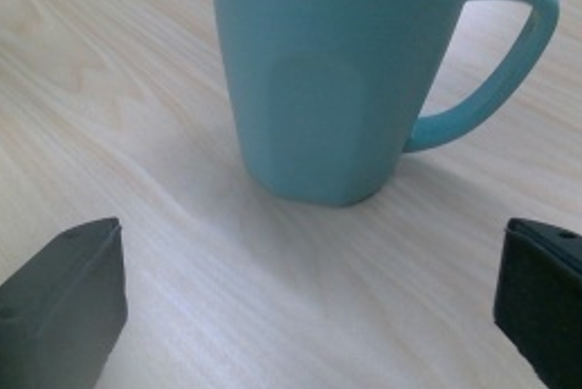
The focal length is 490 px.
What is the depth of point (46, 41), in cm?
29.6
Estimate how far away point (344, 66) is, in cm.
15.4
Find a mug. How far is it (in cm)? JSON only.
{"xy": [331, 46], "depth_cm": 14.7}
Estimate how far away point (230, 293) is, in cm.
18.5
